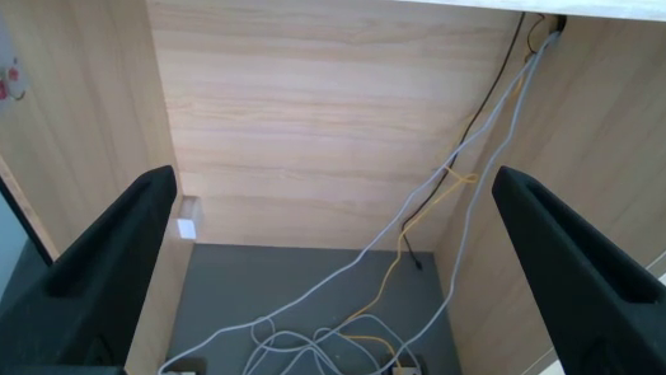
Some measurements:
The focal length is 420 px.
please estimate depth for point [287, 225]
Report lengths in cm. It's roughly 121.5 cm from the lens.
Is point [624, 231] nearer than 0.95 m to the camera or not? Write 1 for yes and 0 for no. 1
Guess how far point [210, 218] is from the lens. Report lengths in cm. About 117.8 cm from the camera.
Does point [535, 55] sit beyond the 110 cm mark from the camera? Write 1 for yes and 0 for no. 0
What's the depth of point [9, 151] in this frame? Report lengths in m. Roughly 0.434 m.
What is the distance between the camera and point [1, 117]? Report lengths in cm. It's 41.9 cm away.
